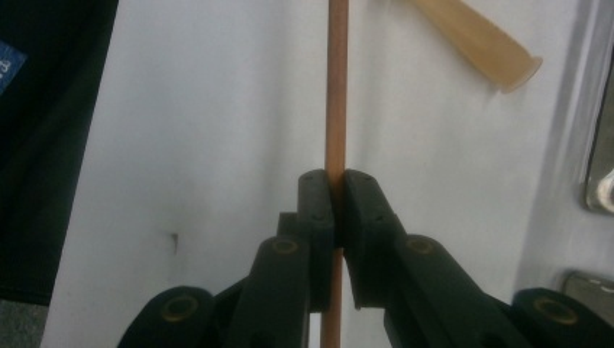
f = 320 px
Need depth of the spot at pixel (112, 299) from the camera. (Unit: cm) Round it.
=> It's roughly 14 cm from the lens.
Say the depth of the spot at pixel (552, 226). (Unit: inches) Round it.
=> Close to 7 in.
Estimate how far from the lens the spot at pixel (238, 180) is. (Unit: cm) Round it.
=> 15 cm or so.
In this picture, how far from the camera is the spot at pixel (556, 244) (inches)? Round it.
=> 7 in from the camera.
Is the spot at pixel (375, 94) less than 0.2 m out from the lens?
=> Yes
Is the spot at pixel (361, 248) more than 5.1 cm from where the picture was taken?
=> Yes
